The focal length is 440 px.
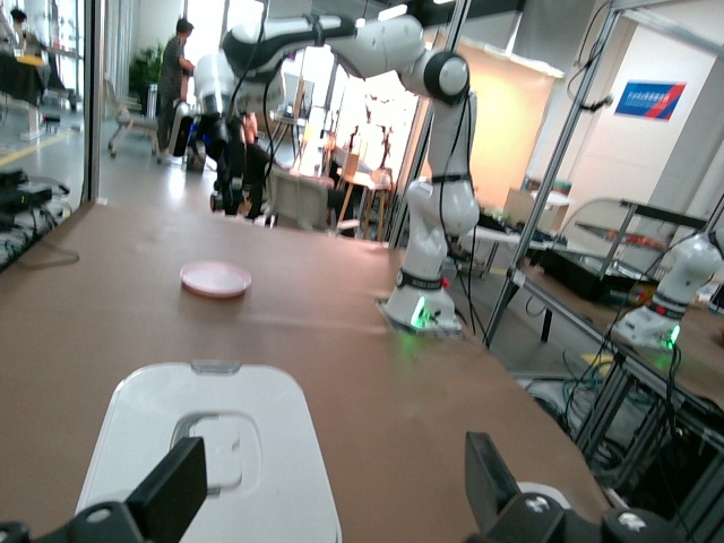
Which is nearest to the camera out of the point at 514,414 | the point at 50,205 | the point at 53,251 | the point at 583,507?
the point at 583,507

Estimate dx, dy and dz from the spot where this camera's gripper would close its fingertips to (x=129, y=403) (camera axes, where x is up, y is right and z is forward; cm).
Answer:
(-8.9, -27.1, 35.4)

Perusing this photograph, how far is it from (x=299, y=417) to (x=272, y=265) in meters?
0.917

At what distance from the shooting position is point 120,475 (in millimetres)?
429

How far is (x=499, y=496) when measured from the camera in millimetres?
113

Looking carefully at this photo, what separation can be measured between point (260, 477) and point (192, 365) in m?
0.213

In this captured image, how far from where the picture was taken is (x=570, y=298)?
200.7cm

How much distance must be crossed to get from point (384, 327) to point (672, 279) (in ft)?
3.970

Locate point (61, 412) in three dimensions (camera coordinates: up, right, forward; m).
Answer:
(-0.211, -0.472, 0.674)

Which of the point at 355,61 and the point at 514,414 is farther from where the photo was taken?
the point at 514,414

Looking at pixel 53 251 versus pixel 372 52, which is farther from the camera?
pixel 53 251

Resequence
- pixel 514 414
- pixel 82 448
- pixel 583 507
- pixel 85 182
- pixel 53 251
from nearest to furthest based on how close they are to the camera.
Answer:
pixel 82 448 < pixel 583 507 < pixel 514 414 < pixel 53 251 < pixel 85 182

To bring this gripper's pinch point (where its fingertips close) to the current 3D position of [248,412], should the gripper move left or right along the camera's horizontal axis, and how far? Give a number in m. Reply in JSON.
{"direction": "left", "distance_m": 0.140}

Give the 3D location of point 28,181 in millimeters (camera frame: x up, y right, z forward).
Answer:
(320, -1136, 1464)

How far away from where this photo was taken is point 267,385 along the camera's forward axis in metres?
0.621

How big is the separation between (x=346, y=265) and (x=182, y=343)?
2.573 feet

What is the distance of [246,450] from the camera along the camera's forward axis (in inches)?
19.81

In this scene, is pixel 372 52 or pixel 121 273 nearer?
pixel 372 52

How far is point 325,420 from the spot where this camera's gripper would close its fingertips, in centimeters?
67.9

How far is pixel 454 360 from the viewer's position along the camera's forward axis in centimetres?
114.2

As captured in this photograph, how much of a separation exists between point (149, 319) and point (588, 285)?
1.827m

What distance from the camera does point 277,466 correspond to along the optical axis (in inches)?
19.41

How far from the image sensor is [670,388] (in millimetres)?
1478

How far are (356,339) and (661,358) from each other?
1.272m

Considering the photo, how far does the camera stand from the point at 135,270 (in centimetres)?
116.8

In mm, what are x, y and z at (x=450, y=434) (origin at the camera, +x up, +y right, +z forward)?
(-310, 166, 854)

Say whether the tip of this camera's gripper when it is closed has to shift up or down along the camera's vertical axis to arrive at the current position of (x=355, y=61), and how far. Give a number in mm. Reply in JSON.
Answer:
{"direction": "up", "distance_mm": 502}
